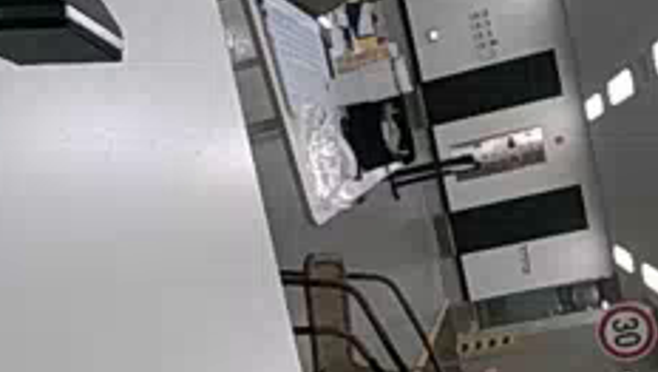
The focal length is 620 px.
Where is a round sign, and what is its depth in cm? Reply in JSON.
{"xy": [628, 327], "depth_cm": 476.0}
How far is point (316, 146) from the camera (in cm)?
125.5
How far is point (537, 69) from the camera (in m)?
10.02
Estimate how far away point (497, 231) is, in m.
10.59
